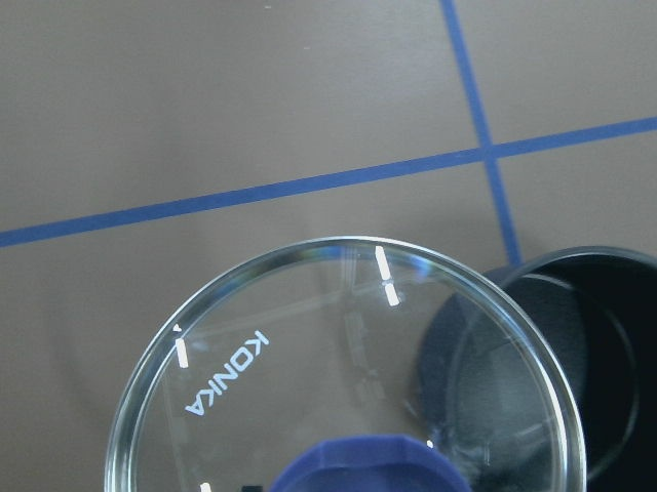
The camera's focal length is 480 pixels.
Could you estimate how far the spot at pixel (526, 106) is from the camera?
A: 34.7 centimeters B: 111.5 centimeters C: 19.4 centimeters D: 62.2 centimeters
A
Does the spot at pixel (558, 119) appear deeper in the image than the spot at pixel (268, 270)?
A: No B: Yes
B
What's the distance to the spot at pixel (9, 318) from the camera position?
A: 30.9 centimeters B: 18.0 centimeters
A
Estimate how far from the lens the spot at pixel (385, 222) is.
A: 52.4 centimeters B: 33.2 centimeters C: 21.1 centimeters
B
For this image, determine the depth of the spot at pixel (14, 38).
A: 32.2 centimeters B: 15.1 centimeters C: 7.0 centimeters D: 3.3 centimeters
A
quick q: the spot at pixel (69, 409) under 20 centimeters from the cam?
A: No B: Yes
A
